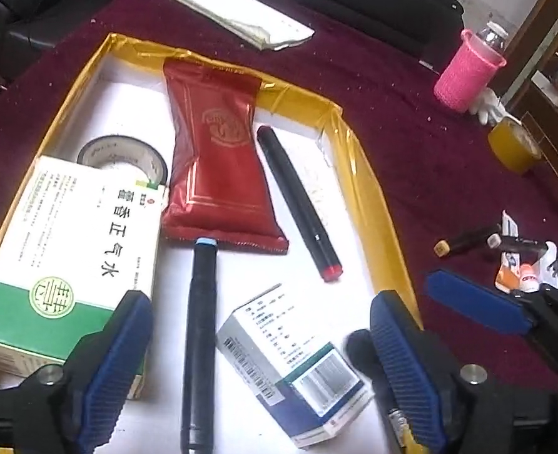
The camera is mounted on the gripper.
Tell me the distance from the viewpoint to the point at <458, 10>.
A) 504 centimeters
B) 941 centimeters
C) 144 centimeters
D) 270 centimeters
C
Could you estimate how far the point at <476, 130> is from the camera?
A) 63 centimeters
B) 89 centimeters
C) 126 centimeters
A
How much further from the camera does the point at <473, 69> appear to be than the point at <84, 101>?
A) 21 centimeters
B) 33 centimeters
B
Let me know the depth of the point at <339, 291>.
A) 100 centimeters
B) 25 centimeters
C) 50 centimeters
B
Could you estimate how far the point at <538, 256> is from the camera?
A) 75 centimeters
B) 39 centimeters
B
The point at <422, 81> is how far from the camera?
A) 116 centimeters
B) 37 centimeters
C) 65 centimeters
C
